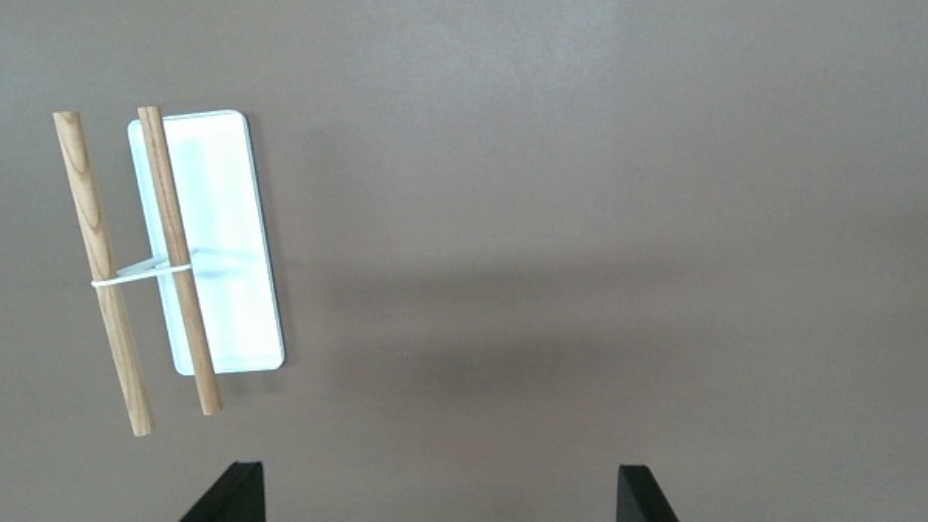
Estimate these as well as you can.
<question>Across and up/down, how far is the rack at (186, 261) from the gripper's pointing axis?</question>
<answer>Move 213 millimetres to the left and 29 millimetres up.</answer>
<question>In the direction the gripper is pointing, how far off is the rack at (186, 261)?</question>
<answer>288 millimetres or so.</answer>
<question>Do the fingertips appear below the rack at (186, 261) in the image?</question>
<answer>Yes.</answer>
